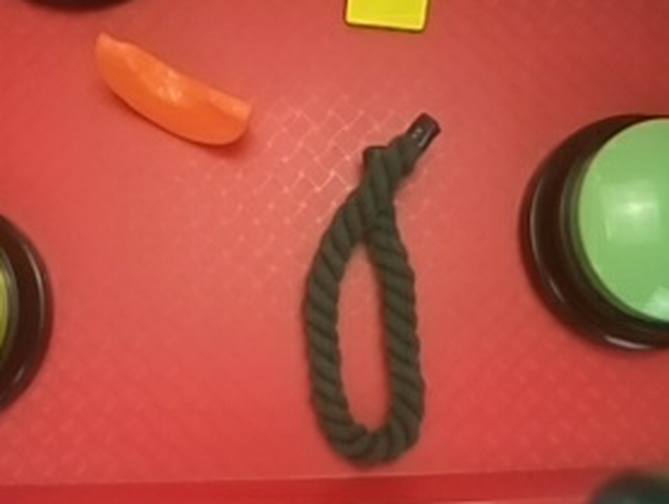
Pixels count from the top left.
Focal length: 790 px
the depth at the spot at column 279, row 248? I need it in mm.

301 millimetres

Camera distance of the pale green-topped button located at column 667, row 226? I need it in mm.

277 millimetres

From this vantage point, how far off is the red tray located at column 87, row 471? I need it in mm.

283 millimetres

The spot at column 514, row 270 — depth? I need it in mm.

306 millimetres

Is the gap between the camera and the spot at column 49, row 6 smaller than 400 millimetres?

yes

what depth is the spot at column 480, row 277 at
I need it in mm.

305 millimetres

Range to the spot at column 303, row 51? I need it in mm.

313 millimetres

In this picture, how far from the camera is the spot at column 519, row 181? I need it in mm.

312 millimetres

